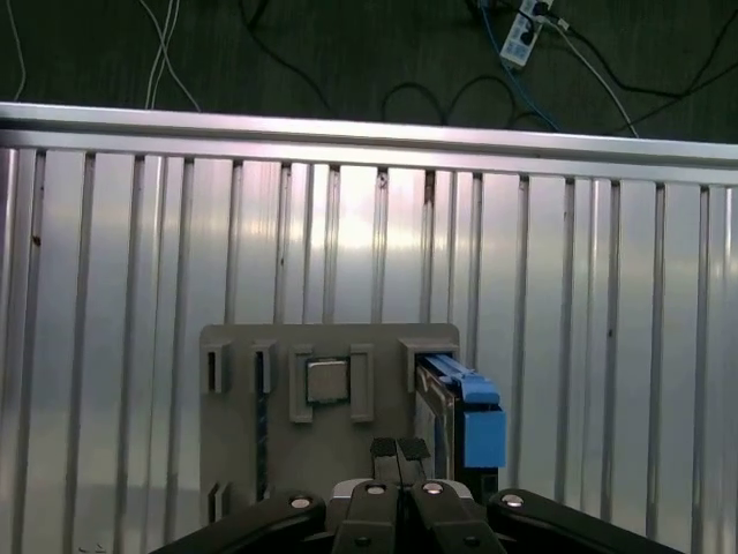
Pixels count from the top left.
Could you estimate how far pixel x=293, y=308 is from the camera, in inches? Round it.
Approximately 15 inches.
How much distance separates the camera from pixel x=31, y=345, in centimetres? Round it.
About 36 centimetres from the camera.
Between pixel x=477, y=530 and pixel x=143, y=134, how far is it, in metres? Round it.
Roughly 0.39 metres in a straight line.
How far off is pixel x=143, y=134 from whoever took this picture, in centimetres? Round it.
38 centimetres, roughly.
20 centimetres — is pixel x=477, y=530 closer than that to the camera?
Yes
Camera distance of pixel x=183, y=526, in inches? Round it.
That's 14 inches.
